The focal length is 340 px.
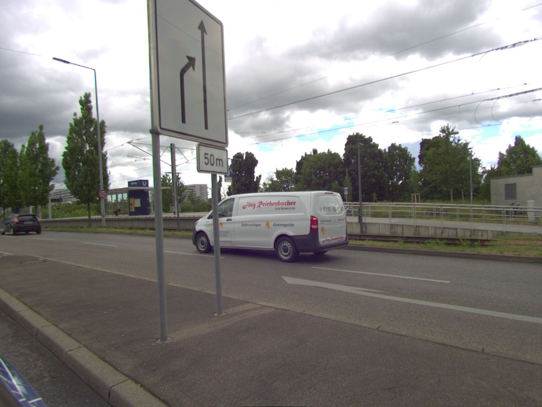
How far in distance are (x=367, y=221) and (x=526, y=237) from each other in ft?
27.2

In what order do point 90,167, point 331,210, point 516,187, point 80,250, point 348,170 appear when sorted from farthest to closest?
point 348,170 → point 516,187 → point 90,167 → point 80,250 → point 331,210

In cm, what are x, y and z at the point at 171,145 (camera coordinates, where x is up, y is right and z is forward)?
(521, -916, 3133)

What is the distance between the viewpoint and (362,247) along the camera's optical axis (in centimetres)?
856

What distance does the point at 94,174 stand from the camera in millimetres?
25701

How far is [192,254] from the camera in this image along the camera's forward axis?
444 inches

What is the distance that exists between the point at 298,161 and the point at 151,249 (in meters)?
40.1

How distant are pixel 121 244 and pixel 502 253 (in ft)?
46.3

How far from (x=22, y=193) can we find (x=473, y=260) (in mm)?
36898

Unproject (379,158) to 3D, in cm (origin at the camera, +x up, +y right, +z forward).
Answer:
(582, 1443, 4473)

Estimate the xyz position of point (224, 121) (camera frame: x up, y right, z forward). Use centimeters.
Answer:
(99, -58, 425)

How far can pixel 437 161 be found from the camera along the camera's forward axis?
1245 inches

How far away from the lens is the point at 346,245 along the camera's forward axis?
8.06 metres

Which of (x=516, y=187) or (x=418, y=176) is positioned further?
(x=418, y=176)

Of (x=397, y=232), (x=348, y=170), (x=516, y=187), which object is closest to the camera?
(x=397, y=232)

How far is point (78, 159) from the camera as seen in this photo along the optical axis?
2538 centimetres

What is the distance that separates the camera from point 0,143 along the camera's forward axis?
134 feet

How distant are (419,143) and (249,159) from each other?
26.7 meters

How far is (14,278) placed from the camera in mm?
6833

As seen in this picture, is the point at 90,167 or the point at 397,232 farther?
the point at 90,167

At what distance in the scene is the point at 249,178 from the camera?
190 feet

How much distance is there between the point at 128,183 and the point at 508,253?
3474 centimetres
